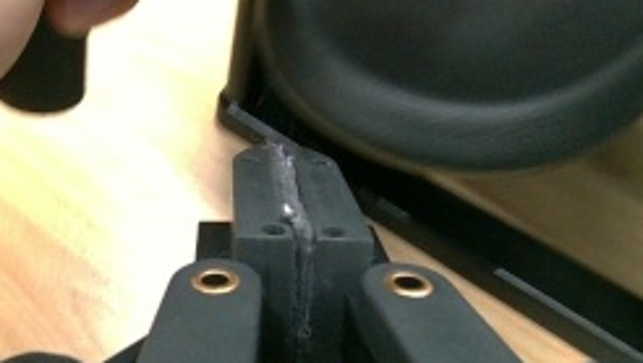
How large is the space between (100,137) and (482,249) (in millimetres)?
166

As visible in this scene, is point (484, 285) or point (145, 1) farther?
point (145, 1)

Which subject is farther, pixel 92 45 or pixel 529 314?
pixel 92 45

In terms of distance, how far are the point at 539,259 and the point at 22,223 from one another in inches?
7.79

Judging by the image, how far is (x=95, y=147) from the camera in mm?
238

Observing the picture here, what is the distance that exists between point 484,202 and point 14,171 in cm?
20.3

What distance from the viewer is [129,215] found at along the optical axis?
0.714 feet

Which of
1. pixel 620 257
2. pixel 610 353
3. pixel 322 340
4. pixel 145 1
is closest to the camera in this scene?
pixel 322 340

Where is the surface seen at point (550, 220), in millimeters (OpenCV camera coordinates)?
(98, 17, 265)

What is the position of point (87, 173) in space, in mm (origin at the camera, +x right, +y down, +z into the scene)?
(-98, -3, 228)

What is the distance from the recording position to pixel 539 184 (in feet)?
0.921

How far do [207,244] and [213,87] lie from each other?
0.645 ft

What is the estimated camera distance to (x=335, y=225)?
0.275ft

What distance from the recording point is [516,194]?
273mm

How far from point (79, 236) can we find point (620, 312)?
199mm

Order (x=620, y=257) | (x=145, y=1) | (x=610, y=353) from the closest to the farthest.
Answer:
(x=610, y=353), (x=620, y=257), (x=145, y=1)

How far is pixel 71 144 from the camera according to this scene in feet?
0.776

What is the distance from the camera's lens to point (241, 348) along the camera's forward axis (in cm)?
5.9

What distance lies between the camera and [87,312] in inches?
7.32

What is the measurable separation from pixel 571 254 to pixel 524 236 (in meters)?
0.031

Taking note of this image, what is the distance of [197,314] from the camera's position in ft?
0.212

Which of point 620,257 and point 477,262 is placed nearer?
point 477,262

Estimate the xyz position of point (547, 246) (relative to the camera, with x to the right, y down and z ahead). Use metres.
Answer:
(0.085, 0.025, 0.235)
